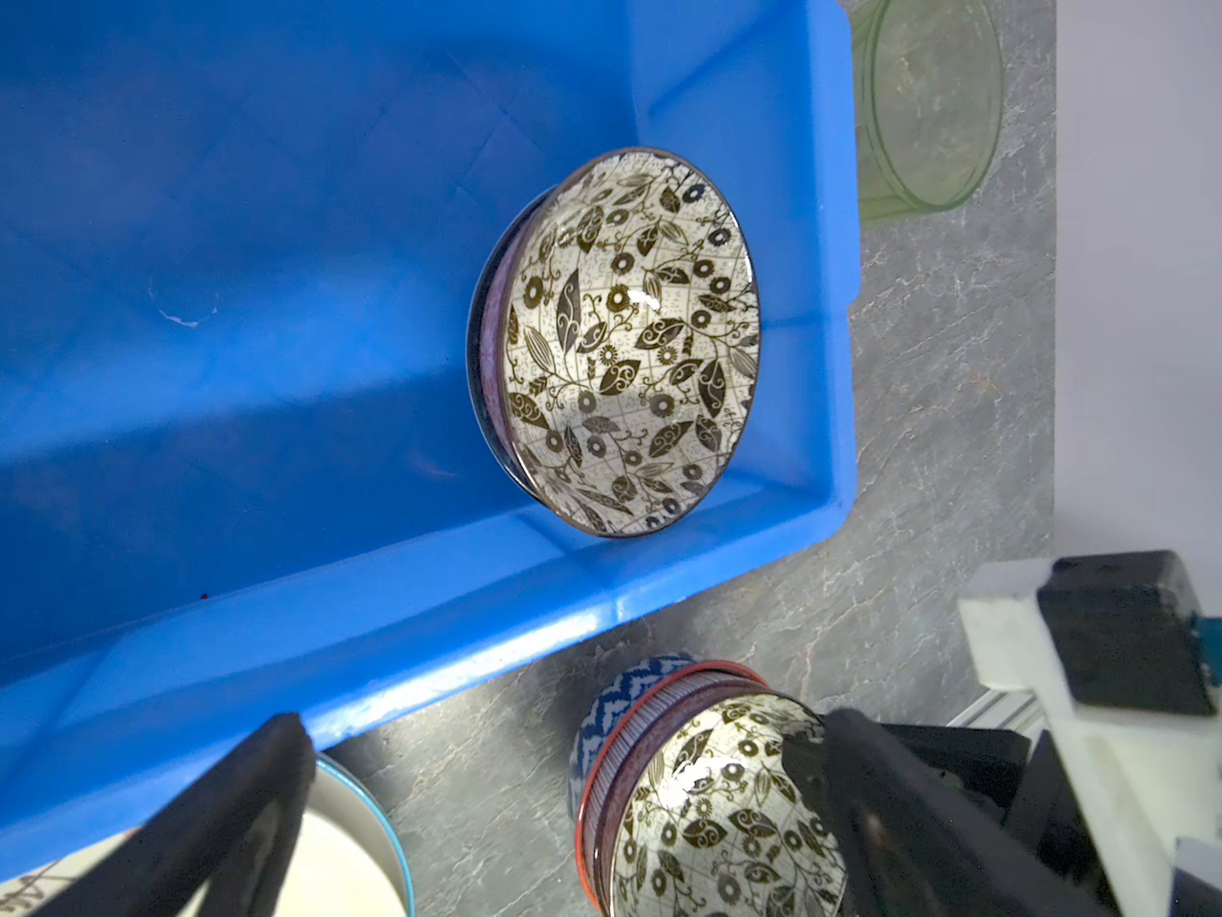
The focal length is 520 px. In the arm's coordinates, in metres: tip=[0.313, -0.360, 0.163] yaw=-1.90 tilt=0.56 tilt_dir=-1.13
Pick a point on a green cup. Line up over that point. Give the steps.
Green cup: pixel (924, 46)
Where the gripper would land: (465, 625)
Offset right in the image: about 0.175 m
Offset up in the image: about 0.183 m
Image right, in the arm's axes = (cos(yaw), sin(yaw)) = (cos(-1.90), sin(-1.90)) = (-0.323, -0.946)
Image up, in the arm's axes = (-sin(yaw), cos(yaw)) = (0.946, -0.323)
Move = offset right * image right + offset up * image up = 0.175 * (-0.323, -0.946) + 0.183 * (0.946, -0.323) = (0.117, -0.225) m
New position = tip + move = (0.313, -0.360) + (0.117, -0.225) = (0.430, -0.585) m
Distance to move = sqrt(0.117^2 + (-0.225)^2) = 0.254 m
Lined up before moving (within 0.02 m)? 0.254 >= 0.02, so no
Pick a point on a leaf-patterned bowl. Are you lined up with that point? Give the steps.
Leaf-patterned bowl: pixel (614, 316)
Where the gripper would land: (465, 625)
Offset right in the image: about 0.080 m
Offset up in the image: about 0.093 m
Image right, in the arm's axes = (cos(yaw), sin(yaw)) = (cos(-1.90), sin(-1.90)) = (-0.323, -0.946)
Image up, in the arm's axes = (-sin(yaw), cos(yaw)) = (0.946, -0.323)
Move = offset right * image right + offset up * image up = 0.080 * (-0.323, -0.946) + 0.093 * (0.946, -0.323) = (0.062, -0.106) m
New position = tip + move = (0.313, -0.360) + (0.062, -0.106) = (0.375, -0.466) m
Distance to move = sqrt(0.062^2 + (-0.106)^2) = 0.123 m
Lined up (within 0.02 m)? 0.123 >= 0.02, so no
